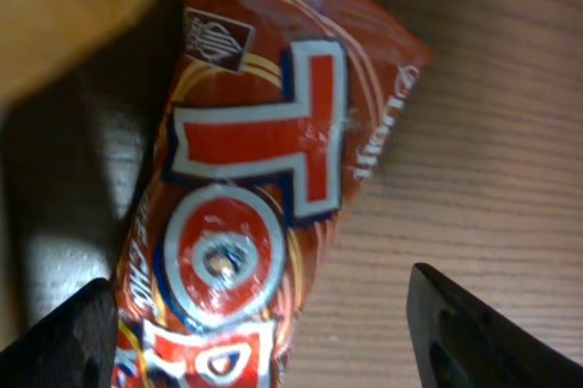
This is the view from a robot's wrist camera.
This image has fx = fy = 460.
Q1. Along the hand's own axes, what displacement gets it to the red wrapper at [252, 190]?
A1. 1 millimeter to the right, then 27 millimeters up, then 5 millimeters forward

